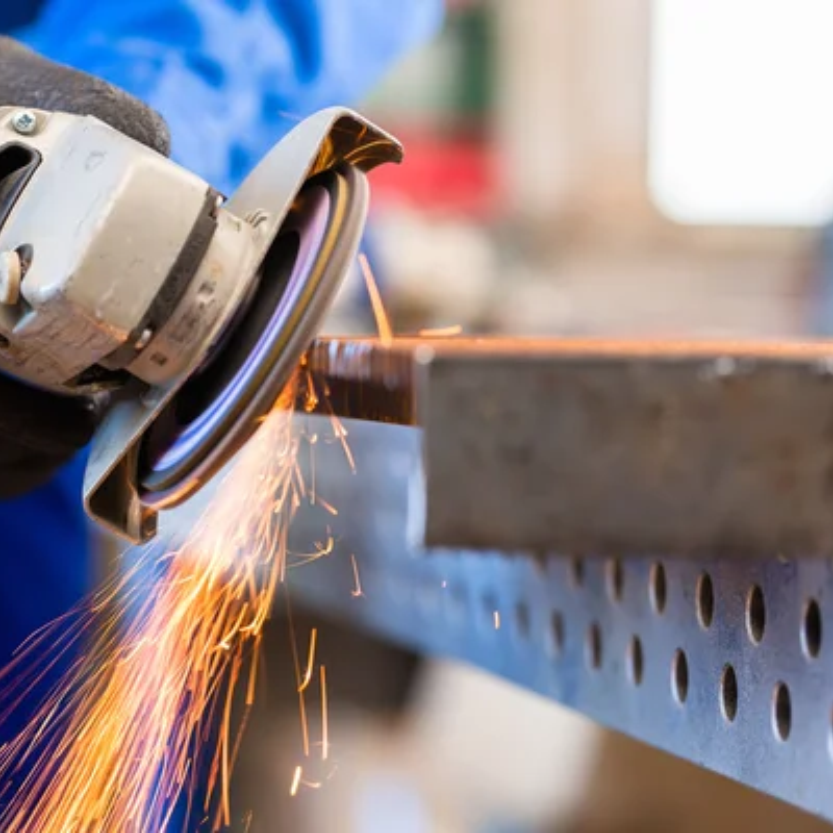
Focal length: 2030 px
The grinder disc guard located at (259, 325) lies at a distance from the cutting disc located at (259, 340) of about 1 centimetre.
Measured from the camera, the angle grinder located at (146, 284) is 58 centimetres away.
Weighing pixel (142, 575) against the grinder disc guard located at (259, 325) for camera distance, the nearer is the grinder disc guard located at (259, 325).
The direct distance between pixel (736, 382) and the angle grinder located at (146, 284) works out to 17 centimetres.
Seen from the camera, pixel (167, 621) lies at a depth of 77 centimetres.
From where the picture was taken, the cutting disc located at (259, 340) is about 60 centimetres away.
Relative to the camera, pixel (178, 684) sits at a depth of 78 centimetres.
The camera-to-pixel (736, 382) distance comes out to 52 centimetres.
